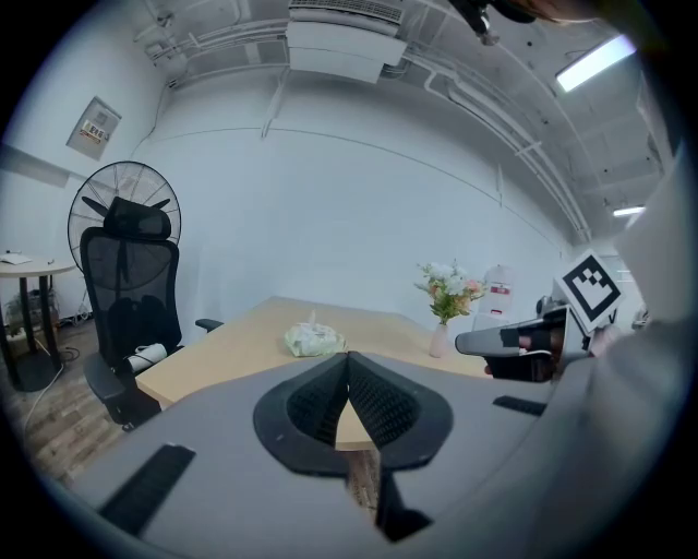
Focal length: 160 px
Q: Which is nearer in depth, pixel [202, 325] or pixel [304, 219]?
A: pixel [202, 325]
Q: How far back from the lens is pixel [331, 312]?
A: 95.4 centimeters
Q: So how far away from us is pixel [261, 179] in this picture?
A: 106.5 centimeters
